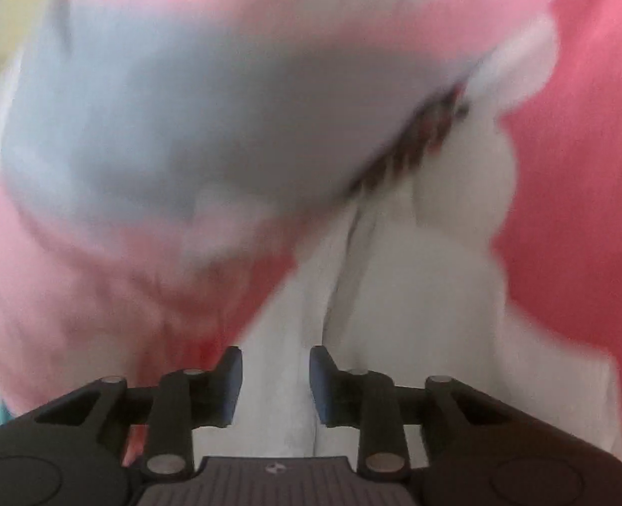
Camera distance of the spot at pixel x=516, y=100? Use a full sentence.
Looking through the camera, the spot at pixel x=516, y=100 is about 13.7 centimeters away.
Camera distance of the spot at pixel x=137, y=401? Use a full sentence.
Looking through the camera, the spot at pixel x=137, y=401 is about 8.2 centimeters away.
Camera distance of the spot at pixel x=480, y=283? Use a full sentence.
Looking through the camera, the spot at pixel x=480, y=283 is about 13.9 centimeters away.
